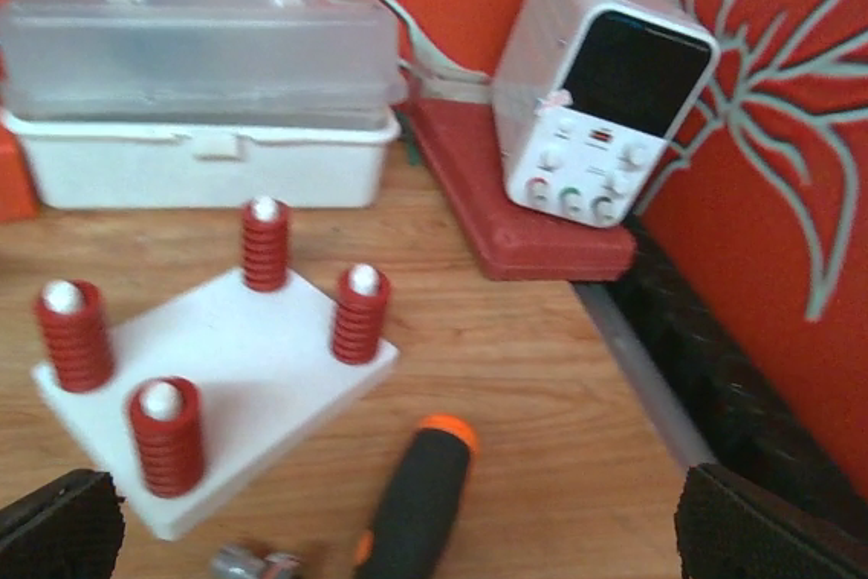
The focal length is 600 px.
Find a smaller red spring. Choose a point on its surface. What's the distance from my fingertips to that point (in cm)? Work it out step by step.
Where the fingertips would meet: pixel (397, 495), depth ~ 9.6 cm
Smaller red spring: pixel (263, 231), depth ~ 34.5 cm
Forward = object depth - fingertip depth = 34.5 - 9.6 = 24.9 cm
Right of the fingertips ~ -7.6 cm
Down from the fingertips ~ -6.7 cm
Distance = sqrt(forward**2 + right**2 + down**2) = sqrt(24.9**2 + (-7.6)**2 + (-6.7)**2) = 26.9 cm
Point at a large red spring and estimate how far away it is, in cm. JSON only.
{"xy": [69, 307], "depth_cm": 26.7}
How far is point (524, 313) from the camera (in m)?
0.42
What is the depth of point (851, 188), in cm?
33.2
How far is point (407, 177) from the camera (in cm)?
53.3
